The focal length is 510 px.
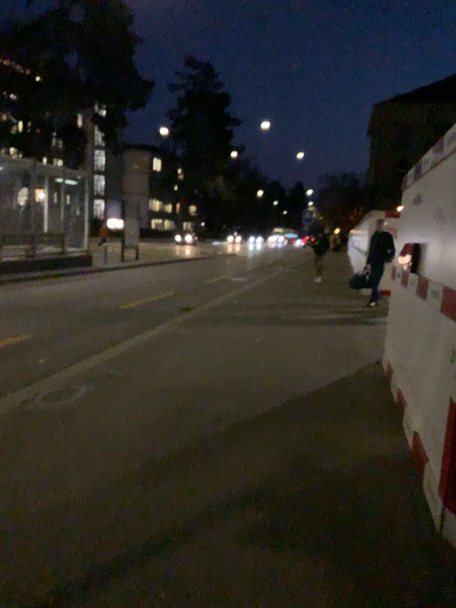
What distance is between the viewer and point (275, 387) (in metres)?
4.66

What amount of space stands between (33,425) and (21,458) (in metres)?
0.52

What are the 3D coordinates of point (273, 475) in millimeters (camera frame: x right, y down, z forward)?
(265, 1022, 2939)

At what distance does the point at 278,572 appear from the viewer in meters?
2.10

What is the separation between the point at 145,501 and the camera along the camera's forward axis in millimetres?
2578

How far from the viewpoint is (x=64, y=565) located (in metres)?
2.06

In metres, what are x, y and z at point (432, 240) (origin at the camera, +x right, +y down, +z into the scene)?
(1.53, -0.43, 3.82)

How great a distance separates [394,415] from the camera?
4055 mm

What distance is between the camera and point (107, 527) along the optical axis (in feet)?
7.64

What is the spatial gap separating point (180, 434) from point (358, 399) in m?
1.75

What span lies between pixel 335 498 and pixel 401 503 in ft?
1.15

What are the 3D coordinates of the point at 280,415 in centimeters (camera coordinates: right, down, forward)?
(41, 91, 391)

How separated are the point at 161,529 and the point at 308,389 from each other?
2.52 meters

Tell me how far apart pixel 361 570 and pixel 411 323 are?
216 centimetres

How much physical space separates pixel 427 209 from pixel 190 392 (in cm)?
243

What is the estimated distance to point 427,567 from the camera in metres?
2.18

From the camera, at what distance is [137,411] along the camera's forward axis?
152 inches

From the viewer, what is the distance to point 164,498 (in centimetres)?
261
